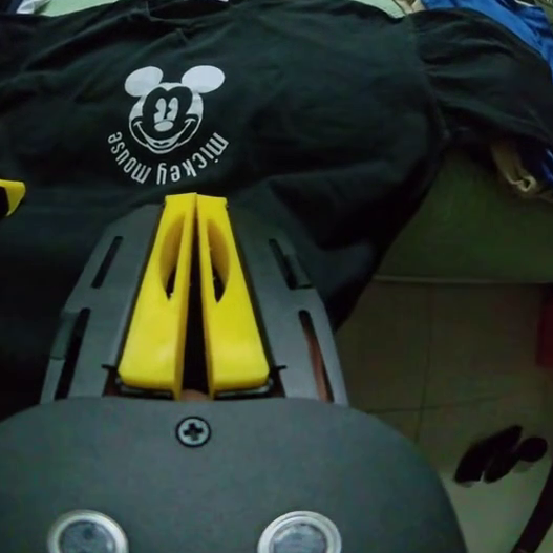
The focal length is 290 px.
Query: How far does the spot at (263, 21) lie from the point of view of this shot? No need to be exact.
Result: Approximately 27 cm.
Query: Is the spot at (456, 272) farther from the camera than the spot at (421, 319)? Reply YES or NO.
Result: NO.
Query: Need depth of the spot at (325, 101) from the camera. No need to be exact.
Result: Approximately 24 cm.
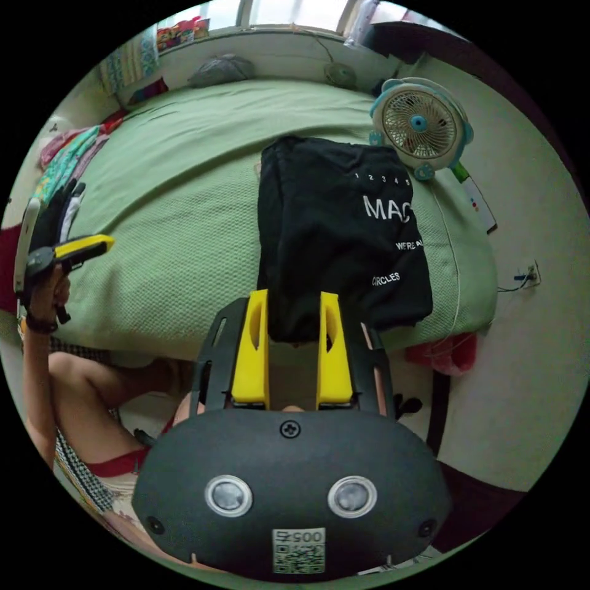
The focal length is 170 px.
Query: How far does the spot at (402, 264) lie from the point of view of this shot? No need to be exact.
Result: Approximately 24 cm.
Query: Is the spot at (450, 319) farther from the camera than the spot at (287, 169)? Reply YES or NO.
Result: YES.
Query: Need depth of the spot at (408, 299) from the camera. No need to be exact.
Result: Approximately 23 cm.
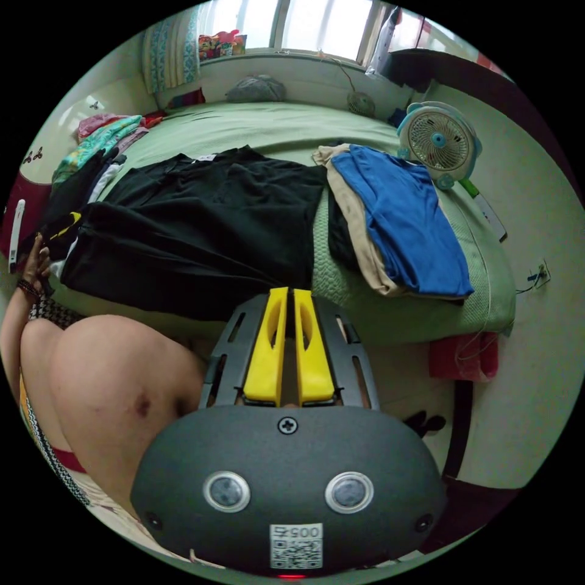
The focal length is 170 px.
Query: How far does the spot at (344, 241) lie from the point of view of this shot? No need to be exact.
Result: Approximately 20 cm.
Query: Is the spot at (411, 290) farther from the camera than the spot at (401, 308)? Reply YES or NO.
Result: NO.
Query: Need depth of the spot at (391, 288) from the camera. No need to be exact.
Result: Approximately 16 cm.
